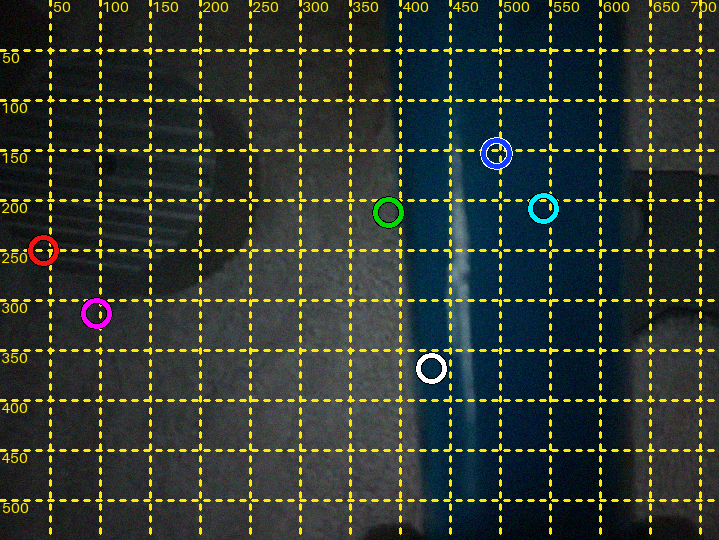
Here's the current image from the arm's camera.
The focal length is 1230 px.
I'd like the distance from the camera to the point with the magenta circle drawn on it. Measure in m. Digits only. 0.294
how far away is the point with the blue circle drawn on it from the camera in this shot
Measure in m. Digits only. 0.076
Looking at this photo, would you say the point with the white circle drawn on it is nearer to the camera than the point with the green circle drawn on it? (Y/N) Y.
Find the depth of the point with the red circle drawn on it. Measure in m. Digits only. 0.269
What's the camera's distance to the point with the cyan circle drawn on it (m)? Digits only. 0.077
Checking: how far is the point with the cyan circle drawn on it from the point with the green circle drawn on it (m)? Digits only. 0.206
